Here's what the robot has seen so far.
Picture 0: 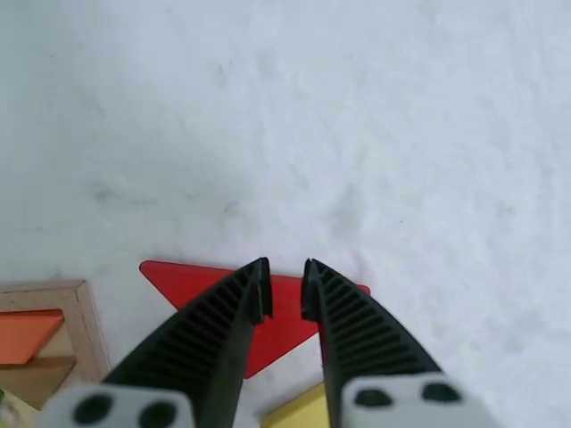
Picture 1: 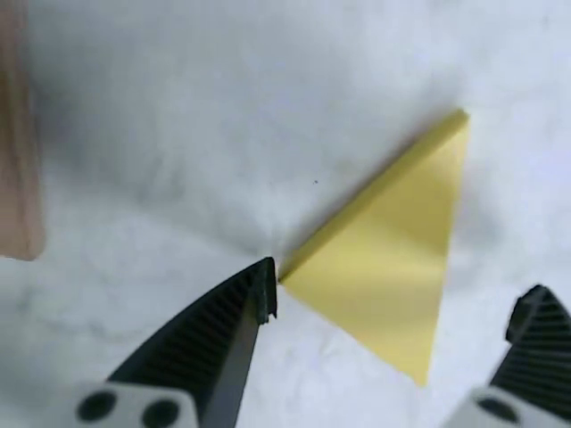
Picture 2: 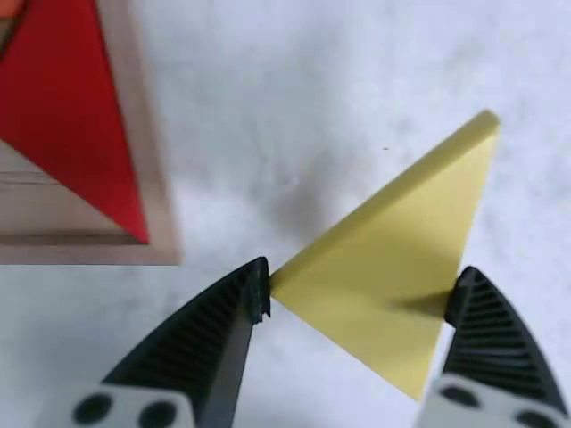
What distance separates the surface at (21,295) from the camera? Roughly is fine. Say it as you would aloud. one hundred seventy-four millimetres
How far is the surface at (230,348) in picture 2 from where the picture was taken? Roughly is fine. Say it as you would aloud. ninety-five millimetres
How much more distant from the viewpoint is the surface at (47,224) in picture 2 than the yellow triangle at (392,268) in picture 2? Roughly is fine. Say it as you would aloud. thirty-six millimetres
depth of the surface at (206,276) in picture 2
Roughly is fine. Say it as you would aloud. one hundred sixty-seven millimetres
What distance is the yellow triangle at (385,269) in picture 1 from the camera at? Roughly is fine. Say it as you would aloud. one hundred twenty-one millimetres
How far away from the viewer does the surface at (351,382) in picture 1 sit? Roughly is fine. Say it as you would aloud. one hundred fifty-four millimetres
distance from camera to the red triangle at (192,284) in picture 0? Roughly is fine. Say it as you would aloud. one hundred sixty-six millimetres
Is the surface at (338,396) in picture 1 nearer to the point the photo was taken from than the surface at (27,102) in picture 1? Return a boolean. false
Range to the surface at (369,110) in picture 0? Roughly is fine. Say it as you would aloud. one hundred forty-seven millimetres
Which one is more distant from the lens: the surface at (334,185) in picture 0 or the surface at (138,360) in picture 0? the surface at (334,185) in picture 0
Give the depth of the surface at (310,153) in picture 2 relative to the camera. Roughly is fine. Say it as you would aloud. one hundred forty millimetres
